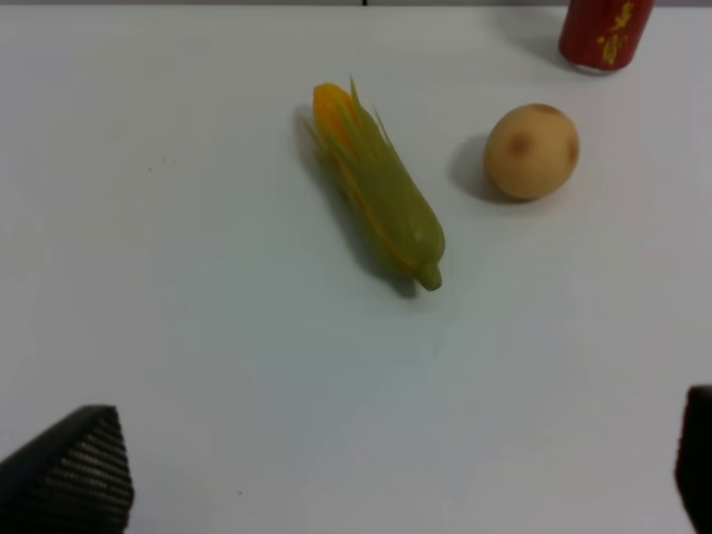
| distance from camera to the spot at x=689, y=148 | 0.519 meters |
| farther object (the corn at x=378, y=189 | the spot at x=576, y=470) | the corn at x=378, y=189 |
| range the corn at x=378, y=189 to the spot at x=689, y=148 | 0.255 meters |
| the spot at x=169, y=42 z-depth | 0.614 meters |
